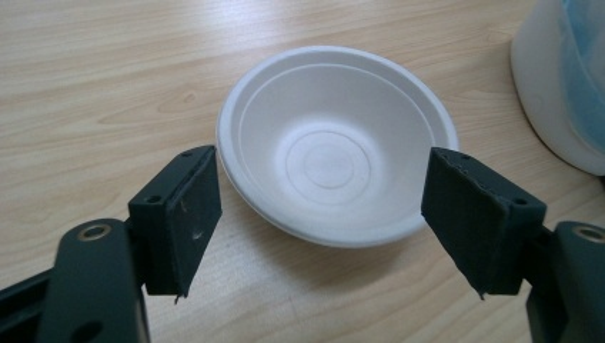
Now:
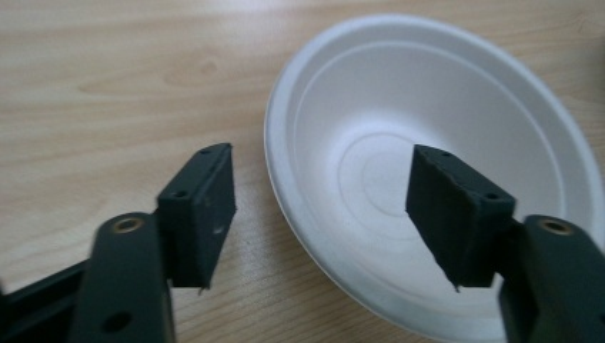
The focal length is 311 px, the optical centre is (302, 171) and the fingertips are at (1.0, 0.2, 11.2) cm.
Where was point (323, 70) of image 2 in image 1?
[260, 90]
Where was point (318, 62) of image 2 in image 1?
[255, 85]
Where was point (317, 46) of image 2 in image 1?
[254, 73]
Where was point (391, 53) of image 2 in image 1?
[314, 72]
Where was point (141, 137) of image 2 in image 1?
[143, 150]
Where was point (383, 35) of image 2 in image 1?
[305, 60]
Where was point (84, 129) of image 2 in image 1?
[103, 148]
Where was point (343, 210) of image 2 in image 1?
[290, 188]
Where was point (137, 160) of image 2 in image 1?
[140, 165]
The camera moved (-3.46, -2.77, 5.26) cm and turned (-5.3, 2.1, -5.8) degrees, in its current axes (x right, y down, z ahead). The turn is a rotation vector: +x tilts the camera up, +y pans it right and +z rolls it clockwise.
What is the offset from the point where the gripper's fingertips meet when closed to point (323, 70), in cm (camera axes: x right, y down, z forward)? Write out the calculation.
Match in image 1: (260, 90)
Lens distortion: small
Without the rotation = (260, 90) rotated by (5.3, -2.1, 5.8) degrees = (257, 53)
Shift in x = 257 - 323 = -66 px
Pixels from centre = 257 - 302 = -45 px
Depth = (focal length * move right - pixels from centre * move ahead) / shift = (311 * (-3.46) - (-45) * 5.26) / (-66) = (-1076.06 - (-236.7)) / (-66) = -839.36 / (-66) = 12.7 cm
Right of the camera = (x - centre x) * depth / focal length = (323 - 302) * 12.7 / 311 = 0.9 cm
Down from the camera = (y - centre y) * depth / focal length = (70 - 171) * 12.7 / 311 = -4.1 cm
Offset = (right, down, depth) - fingertips = (0.9, -4.1, 12.7) - (1.0, 0.2, 11.2) = (-0.1, -4.3, 1.5) cm
Would closing now pinch that exact spot? no
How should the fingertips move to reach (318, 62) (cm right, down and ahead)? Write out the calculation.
Match in image 1: (255, 85)
Lens distortion: small
Without the rotation = (255, 85) rotated by (5.3, -2.1, 5.8) degrees = (252, 47)
Shift in x = 252 - 318 = -66 px
Pixels from centre = 252 - 302 = -50 px
Depth = (focal length * move right - pixels from centre * move ahead) / shift = (311 * (-3.46) - (-50) * 5.26) / (-66) = (-1076.06 - (-263)) / (-66) = -813.06 / (-66) = 12.3 cm
Right of the camera = (x - centre x) * depth / focal length = (318 - 302) * 12.3 / 311 = 0.6 cm
Down from the camera = (y - centre y) * depth / focal length = (62 - 171) * 12.3 / 311 = -4.3 cm
Offset = (right, down, depth) - fingertips = (0.6, -4.3, 12.3) - (1.0, 0.2, 11.2) = (-0.4, -4.5, 1.1) cm
Would closing now pinch that exact spot? no
